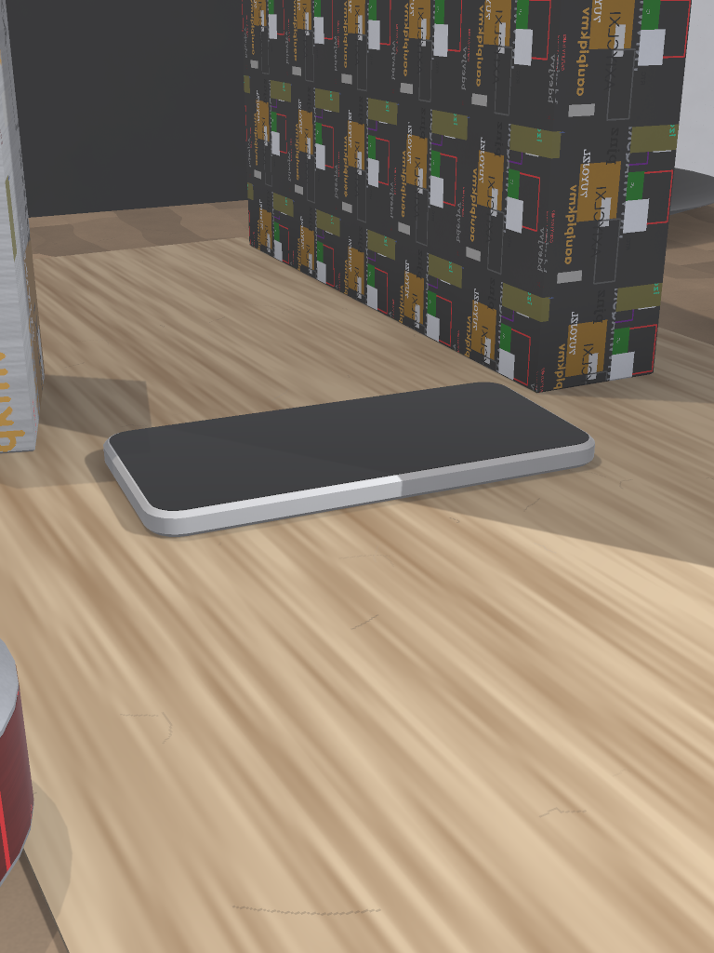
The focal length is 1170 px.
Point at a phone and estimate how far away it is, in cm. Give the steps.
Position in the image: (337, 456)
Endpoints: (120, 488), (574, 425)
Size in the image = √((574 - 120)² + (488 - 425)²) = 458 px
Actual size ≈ 15.3 cm
Depth = focal length × actual size / size in the image = 1170 × 15.3 / 458 = 39.1 cm
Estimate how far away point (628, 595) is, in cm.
30.6
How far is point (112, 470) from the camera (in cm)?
37.5
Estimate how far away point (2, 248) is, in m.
0.372
